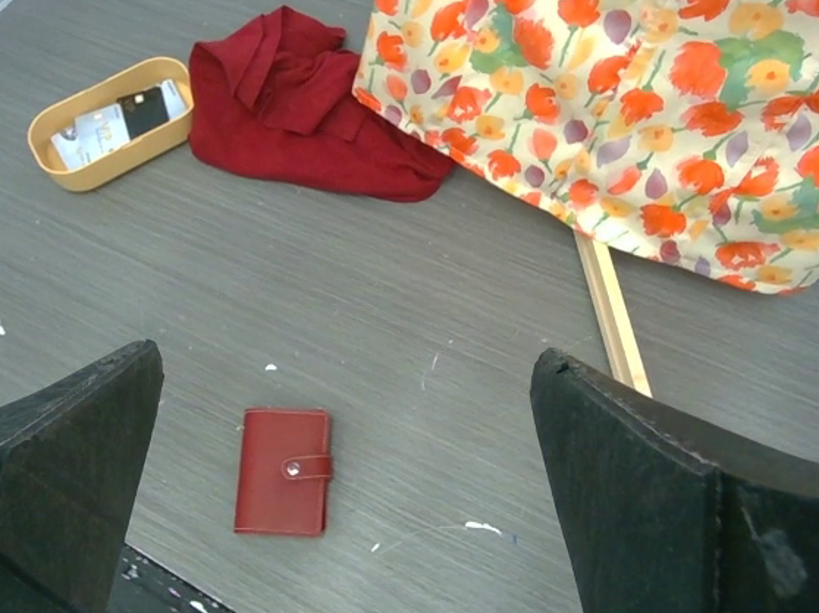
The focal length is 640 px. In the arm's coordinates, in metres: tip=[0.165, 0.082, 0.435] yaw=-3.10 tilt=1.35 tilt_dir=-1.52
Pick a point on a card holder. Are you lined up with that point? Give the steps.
Card holder: pixel (284, 471)
Going straight down, the gripper lands at: (379, 535)
Offset right in the picture ≈ -0.078 m
Offset up in the picture ≈ 0.049 m
Picture right, in the arm's axes = (cos(yaw), sin(yaw)) = (cos(-3.10), sin(-3.10)) = (-0.999, -0.042)
Picture up, in the arm's axes = (-sin(yaw), cos(yaw)) = (0.042, -0.999)
Move = offset right · picture right + offset up · picture up = -0.078 · (-0.999, -0.042) + 0.049 · (0.042, -0.999) = (0.080, -0.046) m
Target = tip + move = (0.165, 0.082) + (0.080, -0.046) = (0.245, 0.036) m
Length of the move = √(0.080² + (-0.046)²) = 0.092 m
Lined up (within 0.02 m)? 0.092 ≥ 0.02, so no
